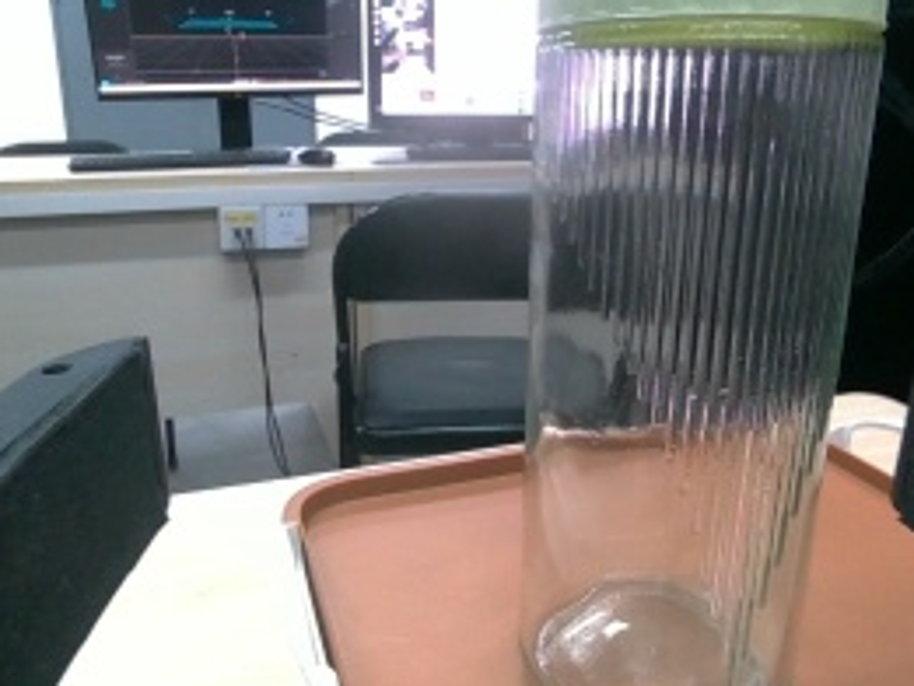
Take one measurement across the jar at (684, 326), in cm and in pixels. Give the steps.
Actual size ≈ 7.1 cm
Endpoints: (534, 321), (841, 333)
Size in pixels = sqrt((841 - 534)^2 + (333 - 321)^2) = 307 px
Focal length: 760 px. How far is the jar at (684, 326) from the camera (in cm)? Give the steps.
Depth = focal length * actual size / size in pixels = 760 * 7.1 / 307 = 17.6 cm
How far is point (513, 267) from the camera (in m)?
1.061
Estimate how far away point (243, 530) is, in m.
0.462
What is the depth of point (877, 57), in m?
0.162
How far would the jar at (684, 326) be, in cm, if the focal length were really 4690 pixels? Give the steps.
Depth = focal length * actual size / size in pixels = 4690 * 7.1 / 307 = 108.5 cm
